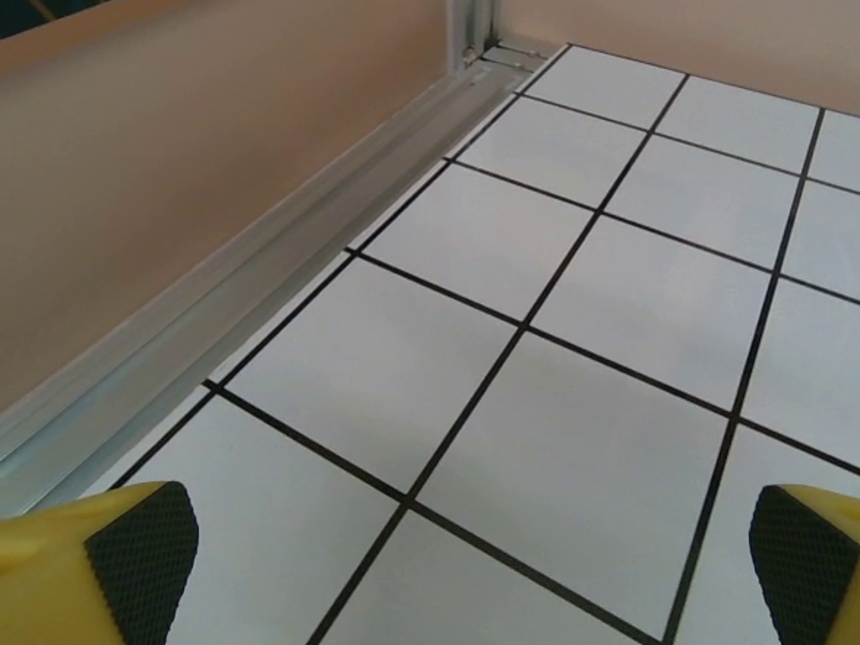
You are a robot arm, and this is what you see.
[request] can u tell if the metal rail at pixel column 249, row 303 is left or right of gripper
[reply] left
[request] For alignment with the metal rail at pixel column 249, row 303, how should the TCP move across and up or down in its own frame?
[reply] left: 11.0 cm, then down: 5.6 cm
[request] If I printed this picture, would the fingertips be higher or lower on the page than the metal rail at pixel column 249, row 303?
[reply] lower
